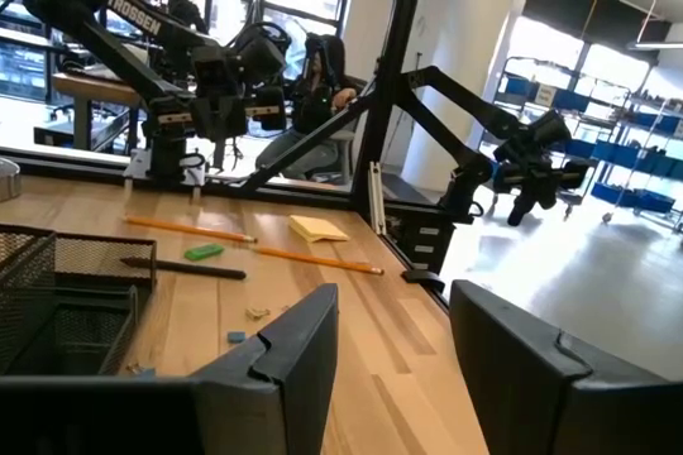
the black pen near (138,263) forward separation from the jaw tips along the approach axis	310 millimetres
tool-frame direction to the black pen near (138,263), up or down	Down
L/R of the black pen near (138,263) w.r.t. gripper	Left
